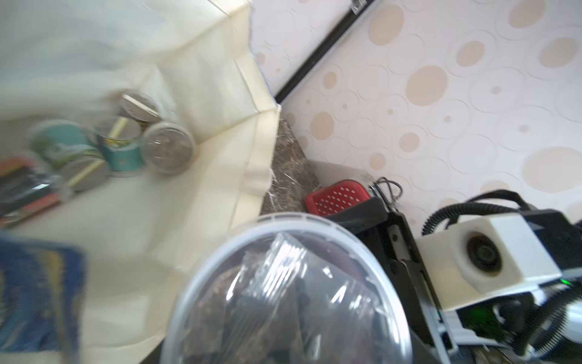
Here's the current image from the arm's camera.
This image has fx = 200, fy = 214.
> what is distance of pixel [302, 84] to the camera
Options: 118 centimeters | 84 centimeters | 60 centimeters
84 centimeters
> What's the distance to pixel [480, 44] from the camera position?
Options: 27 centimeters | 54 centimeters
54 centimeters
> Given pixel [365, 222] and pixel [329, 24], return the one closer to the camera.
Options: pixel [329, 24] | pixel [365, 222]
pixel [365, 222]
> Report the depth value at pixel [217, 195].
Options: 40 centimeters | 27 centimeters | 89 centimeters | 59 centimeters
27 centimeters
